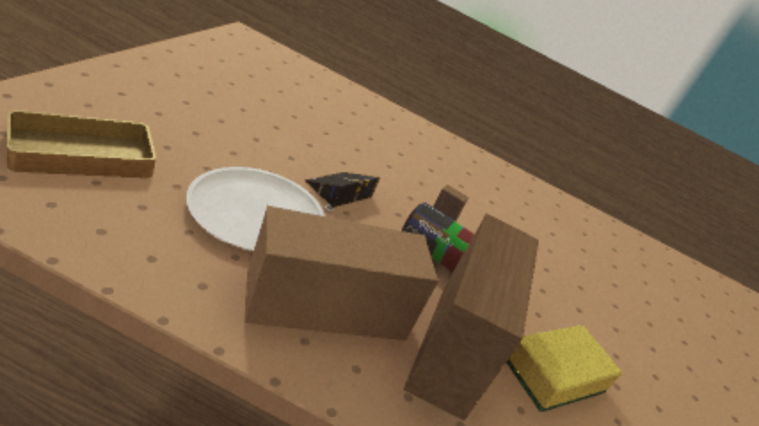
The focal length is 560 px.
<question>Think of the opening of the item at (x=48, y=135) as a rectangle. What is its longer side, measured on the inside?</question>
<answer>0.121 m.</answer>
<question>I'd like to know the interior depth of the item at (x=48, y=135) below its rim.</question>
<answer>0.021 m.</answer>
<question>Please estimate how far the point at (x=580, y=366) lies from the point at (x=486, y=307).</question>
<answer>0.177 m.</answer>
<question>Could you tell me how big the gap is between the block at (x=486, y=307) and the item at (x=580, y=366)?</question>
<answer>0.024 m.</answer>
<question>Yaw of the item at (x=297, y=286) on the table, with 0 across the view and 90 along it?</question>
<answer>8 deg.</answer>
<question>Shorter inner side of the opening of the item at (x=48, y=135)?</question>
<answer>0.068 m.</answer>
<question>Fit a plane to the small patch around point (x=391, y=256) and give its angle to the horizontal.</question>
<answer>0 deg.</answer>
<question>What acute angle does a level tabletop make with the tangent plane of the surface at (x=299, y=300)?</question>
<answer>90 deg.</answer>
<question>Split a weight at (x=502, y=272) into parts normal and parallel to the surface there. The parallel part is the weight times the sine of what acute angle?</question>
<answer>0 deg.</answer>
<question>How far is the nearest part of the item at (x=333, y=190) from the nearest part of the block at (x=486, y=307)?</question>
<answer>0.168 m.</answer>
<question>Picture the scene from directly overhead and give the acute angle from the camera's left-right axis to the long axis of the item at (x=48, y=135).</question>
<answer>24 deg.</answer>
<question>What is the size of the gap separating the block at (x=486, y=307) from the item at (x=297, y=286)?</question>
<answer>0.016 m.</answer>
